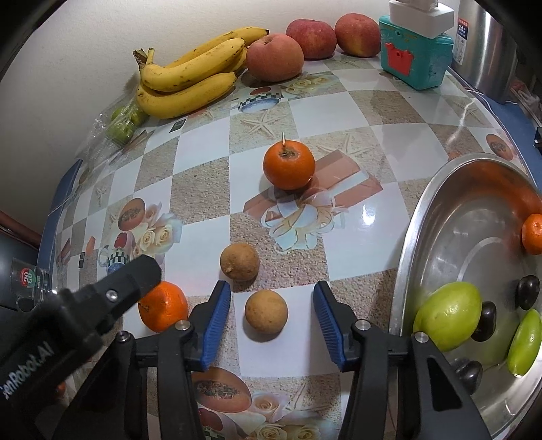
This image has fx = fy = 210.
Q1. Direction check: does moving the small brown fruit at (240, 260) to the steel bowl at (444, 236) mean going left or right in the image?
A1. Right.

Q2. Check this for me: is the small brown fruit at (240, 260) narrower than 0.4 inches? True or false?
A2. False.

